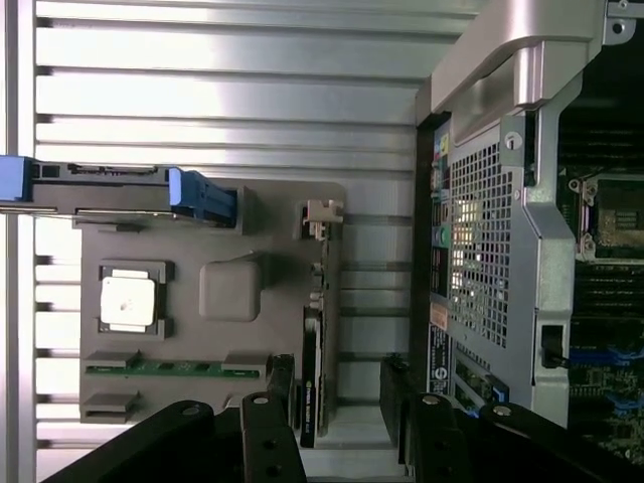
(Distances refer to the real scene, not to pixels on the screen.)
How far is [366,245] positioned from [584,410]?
232 millimetres

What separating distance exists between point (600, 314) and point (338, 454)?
0.25 meters

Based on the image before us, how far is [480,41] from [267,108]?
0.608ft

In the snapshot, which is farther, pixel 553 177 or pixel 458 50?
pixel 458 50

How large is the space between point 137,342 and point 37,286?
0.10 meters

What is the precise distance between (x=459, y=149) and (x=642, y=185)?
182 mm

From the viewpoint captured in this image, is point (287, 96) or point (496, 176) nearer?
point (496, 176)

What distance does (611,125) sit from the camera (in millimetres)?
325

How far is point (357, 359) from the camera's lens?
0.35m

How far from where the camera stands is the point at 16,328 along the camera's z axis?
0.34 meters

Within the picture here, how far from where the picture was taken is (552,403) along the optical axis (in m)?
0.18

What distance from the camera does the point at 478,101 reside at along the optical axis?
263 millimetres

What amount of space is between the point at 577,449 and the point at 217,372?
0.27 meters

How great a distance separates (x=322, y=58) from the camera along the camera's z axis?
1.103 ft

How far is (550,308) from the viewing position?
17.7 centimetres

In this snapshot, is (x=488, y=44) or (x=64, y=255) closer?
(x=488, y=44)

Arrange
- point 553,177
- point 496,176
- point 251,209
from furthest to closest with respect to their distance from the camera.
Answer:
point 251,209, point 496,176, point 553,177

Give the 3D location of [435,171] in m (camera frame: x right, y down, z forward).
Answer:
(0.091, -0.060, 0.316)

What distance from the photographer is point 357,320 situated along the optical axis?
0.34 m

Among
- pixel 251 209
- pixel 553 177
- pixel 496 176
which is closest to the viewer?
pixel 553 177

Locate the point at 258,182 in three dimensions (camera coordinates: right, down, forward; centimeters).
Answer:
(-5.3, -5.3, 33.3)

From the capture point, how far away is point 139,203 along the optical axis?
18.3cm

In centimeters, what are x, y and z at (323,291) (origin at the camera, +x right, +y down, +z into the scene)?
(0.2, 3.0, 26.1)
